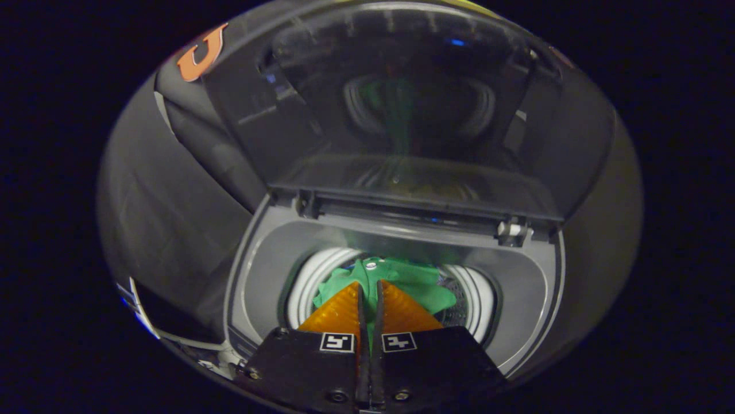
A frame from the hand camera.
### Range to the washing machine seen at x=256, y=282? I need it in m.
approx. 0.156 m

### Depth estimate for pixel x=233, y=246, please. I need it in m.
approx. 0.808 m

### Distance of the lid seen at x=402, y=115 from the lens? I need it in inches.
approx. 4.3 in

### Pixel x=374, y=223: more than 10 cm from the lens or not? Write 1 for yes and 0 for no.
1

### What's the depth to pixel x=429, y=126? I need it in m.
approx. 0.108 m

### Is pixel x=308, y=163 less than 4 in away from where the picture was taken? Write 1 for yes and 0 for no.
0

